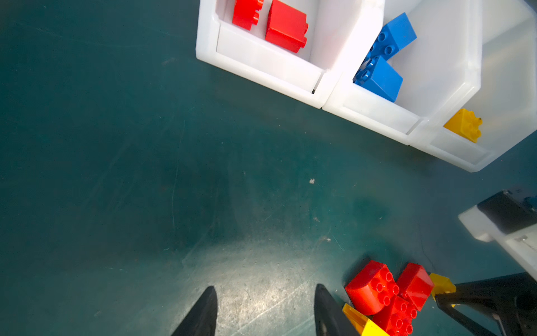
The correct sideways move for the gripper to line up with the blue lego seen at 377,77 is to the right.
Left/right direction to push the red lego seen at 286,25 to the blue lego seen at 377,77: right.
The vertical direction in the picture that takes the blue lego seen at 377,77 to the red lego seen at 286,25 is up.
